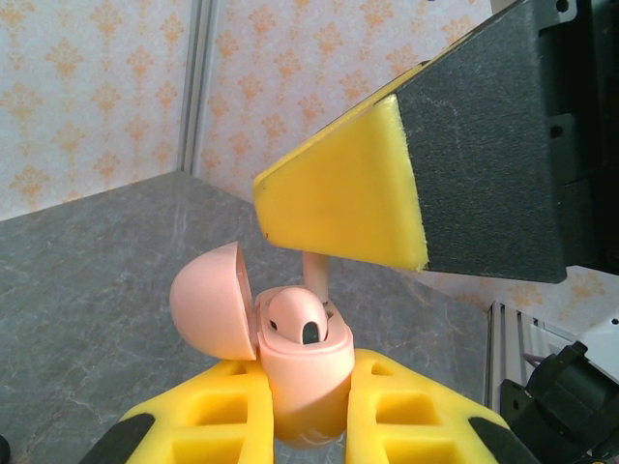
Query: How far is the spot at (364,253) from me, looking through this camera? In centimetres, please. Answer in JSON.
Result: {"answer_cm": 8.0}
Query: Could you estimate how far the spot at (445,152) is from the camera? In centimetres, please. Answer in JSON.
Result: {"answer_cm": 7.2}
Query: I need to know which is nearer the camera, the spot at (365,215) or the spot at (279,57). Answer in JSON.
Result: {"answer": "spot at (365,215)"}
